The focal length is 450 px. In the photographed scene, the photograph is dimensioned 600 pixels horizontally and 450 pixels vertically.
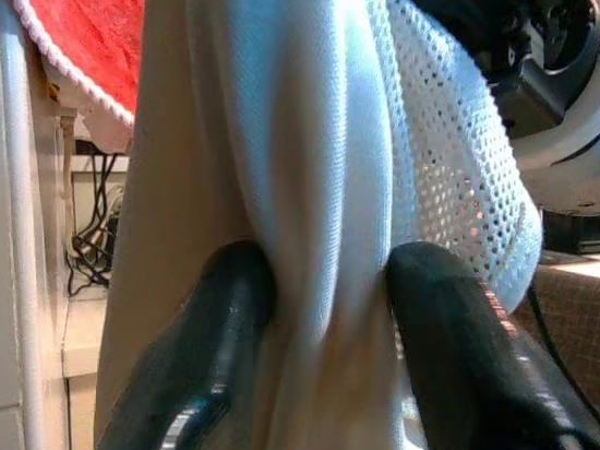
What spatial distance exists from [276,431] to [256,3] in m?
0.084

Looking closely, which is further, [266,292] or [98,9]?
[98,9]

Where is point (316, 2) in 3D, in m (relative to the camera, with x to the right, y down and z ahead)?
(0.003, -0.037, 0.073)

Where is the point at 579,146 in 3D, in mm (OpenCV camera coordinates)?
(97, -27, 155)

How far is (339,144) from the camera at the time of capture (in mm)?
80

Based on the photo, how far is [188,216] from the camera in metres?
0.105

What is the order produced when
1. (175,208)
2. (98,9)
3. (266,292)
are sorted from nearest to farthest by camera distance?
(266,292) → (175,208) → (98,9)

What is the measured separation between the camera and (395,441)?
0.319 ft

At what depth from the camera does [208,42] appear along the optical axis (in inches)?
3.20

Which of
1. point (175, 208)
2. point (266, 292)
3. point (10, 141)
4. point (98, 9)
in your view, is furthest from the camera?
point (98, 9)

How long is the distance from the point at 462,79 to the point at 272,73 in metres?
0.058

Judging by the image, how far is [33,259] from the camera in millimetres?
279

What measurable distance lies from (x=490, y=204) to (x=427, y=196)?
0.66 inches

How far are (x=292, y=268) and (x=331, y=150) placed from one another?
0.076ft

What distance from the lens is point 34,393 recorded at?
290mm

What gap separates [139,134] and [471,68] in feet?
0.281

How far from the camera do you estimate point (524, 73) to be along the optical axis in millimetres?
127

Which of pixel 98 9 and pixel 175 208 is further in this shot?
pixel 98 9

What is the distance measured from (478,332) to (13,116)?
0.287m

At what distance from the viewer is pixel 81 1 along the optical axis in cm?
36.6

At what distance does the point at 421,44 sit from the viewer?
0.347 feet

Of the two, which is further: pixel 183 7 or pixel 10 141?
pixel 10 141

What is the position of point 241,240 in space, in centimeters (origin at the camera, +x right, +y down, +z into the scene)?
(-1.2, 0.3, 8.9)
